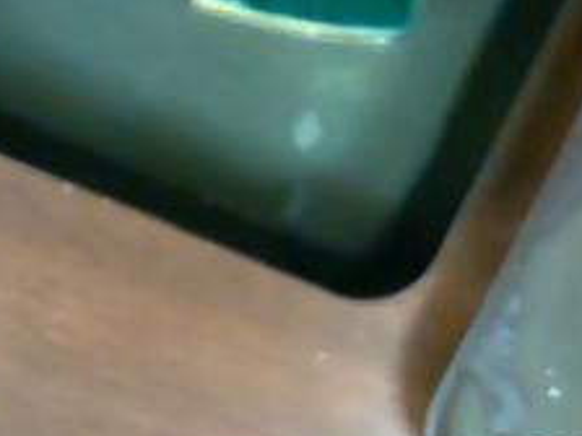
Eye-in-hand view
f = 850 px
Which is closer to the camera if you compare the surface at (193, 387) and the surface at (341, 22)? That's the surface at (341, 22).
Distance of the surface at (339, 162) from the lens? Roughly 12.0 inches.
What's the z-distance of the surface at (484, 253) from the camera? Depth: 12.6 inches.
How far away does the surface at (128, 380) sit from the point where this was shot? 12.4 inches, roughly.
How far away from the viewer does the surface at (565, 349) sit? Maybe 12.9 inches.
